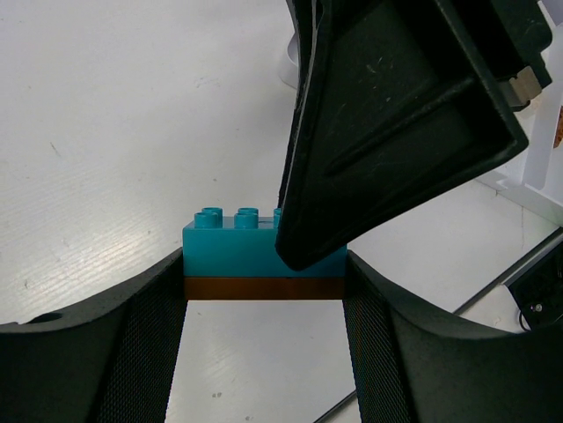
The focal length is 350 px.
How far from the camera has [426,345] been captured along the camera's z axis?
61 mm

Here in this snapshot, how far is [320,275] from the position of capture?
0.137 metres

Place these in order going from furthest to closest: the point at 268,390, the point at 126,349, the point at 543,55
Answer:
the point at 543,55
the point at 268,390
the point at 126,349

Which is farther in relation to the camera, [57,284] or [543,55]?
[543,55]

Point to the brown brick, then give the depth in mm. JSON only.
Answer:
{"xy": [264, 288], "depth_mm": 137}

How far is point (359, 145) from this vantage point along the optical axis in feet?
0.352

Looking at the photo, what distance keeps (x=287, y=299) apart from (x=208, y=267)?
0.034m

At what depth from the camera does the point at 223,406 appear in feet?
1.141

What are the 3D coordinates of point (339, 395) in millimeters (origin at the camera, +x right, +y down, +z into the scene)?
(65, 200, 377)

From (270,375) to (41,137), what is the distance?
1.111 ft

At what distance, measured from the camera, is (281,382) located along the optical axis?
364 mm

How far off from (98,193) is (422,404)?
0.357m

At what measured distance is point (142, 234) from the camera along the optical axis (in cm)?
35.2

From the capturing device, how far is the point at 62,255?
1.090 ft

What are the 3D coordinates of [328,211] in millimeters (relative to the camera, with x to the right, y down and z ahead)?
(16, -1, 114)

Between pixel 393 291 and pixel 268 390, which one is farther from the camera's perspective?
pixel 268 390

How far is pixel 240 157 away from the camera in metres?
0.388

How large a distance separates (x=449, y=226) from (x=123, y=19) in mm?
461

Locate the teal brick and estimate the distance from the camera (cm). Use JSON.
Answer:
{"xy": [230, 248], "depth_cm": 13.5}
